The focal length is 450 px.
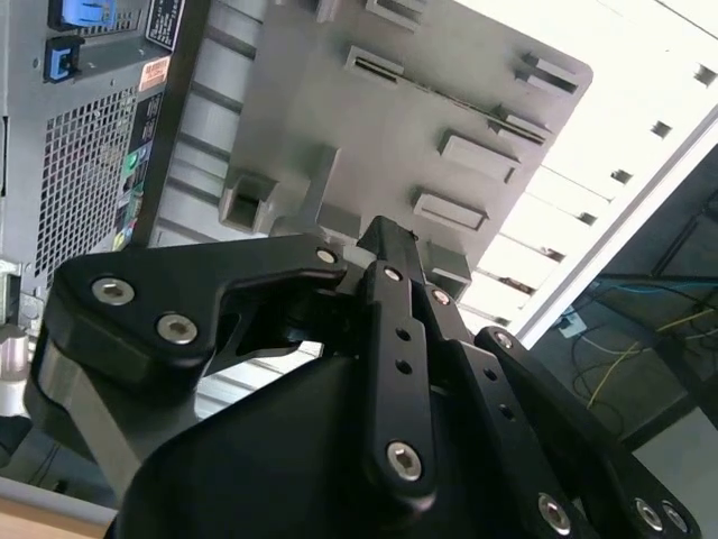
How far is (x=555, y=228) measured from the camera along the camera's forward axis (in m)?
0.362

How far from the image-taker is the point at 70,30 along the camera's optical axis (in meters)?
0.179

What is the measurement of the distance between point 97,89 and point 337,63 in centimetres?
14.8

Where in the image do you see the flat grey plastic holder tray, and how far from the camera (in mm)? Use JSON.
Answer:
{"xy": [381, 135], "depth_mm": 320}

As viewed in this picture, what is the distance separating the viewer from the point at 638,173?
0.335 m

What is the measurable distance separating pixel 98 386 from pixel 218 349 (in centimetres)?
3.1

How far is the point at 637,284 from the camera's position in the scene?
120.2cm

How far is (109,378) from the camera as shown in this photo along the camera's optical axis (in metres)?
0.072

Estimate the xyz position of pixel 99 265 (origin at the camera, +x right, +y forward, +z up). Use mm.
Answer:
(-46, 79, 0)

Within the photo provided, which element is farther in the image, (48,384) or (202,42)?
(202,42)

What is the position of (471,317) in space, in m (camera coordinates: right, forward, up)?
(0.106, 0.414, -0.047)

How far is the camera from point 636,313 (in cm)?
132.2

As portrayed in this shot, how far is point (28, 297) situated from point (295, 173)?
0.615 feet

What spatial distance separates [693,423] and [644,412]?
0.145 metres

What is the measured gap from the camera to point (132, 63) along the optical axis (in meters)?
0.244

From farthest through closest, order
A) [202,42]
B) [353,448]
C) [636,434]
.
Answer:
[636,434]
[202,42]
[353,448]

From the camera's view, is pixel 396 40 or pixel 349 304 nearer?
pixel 349 304

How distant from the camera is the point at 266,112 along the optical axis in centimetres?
31.7
